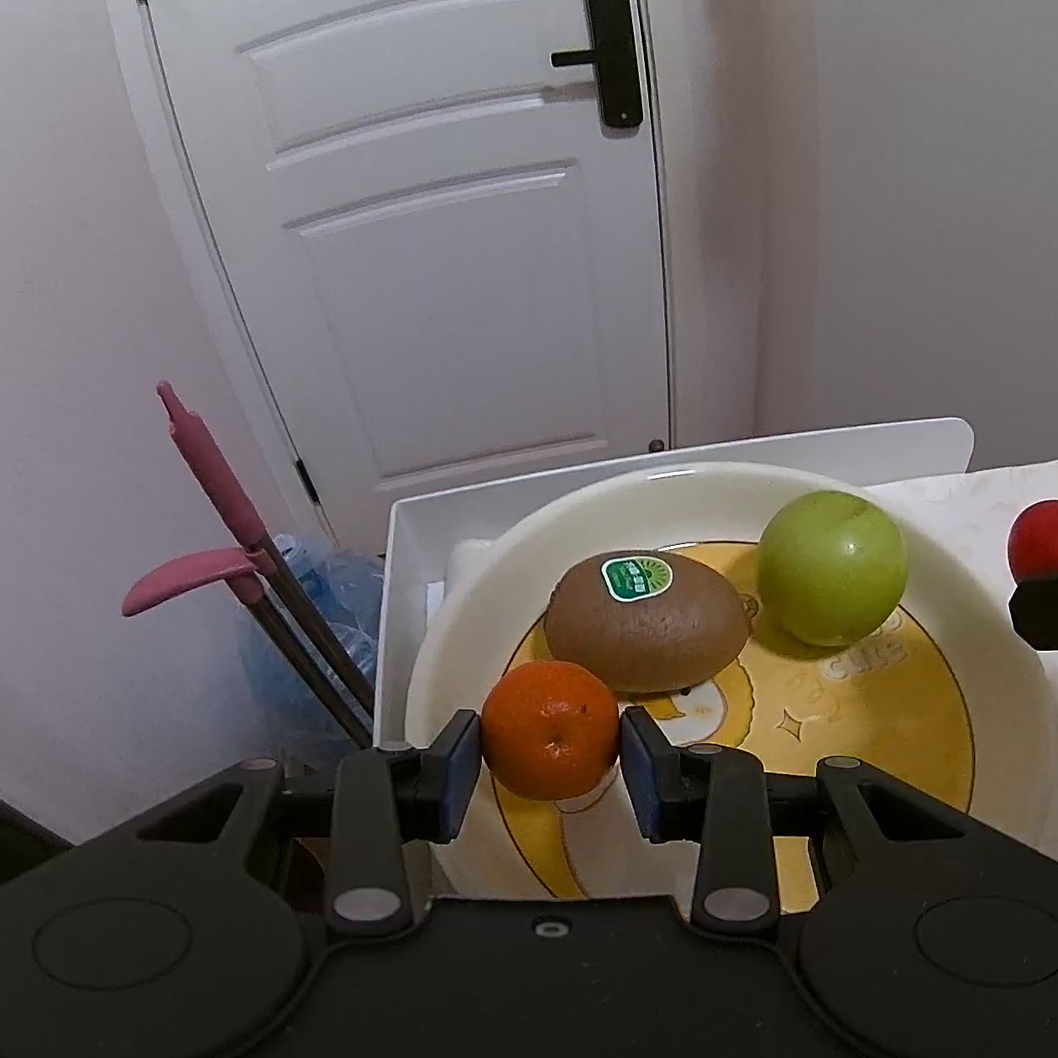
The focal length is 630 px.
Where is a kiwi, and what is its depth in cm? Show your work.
Pixel: (644, 621)
Opposite edges: (564, 573), (726, 667)
Size in pixels = √((726 - 564)² + (667 - 573)²) = 187 px
Actual size ≈ 5.9 cm
Distance from the camera = focal length · actual size / size in pixels = 630 · 5.9 / 187 = 19.9 cm
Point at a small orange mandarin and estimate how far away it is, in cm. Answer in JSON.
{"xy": [552, 728], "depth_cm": 13.9}
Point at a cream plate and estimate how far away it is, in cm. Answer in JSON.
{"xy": [1004, 673], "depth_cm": 16.5}
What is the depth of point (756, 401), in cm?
123.4
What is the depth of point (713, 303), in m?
1.062
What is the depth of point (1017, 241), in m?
0.406
